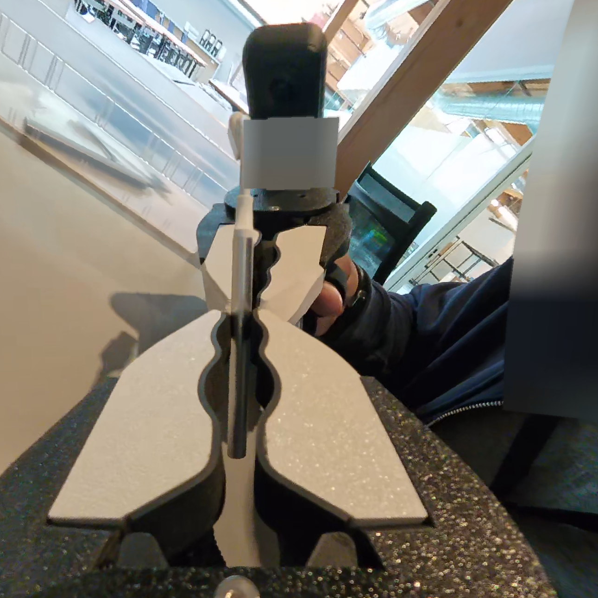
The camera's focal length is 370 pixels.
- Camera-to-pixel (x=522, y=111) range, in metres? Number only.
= 4.11
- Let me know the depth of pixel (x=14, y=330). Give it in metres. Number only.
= 0.17
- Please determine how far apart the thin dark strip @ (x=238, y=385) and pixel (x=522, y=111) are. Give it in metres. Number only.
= 4.76
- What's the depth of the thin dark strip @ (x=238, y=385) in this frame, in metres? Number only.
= 0.13
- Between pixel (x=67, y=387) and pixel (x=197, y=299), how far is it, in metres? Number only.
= 0.17
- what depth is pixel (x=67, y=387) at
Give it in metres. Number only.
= 0.17
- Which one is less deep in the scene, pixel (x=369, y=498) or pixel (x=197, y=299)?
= pixel (x=369, y=498)
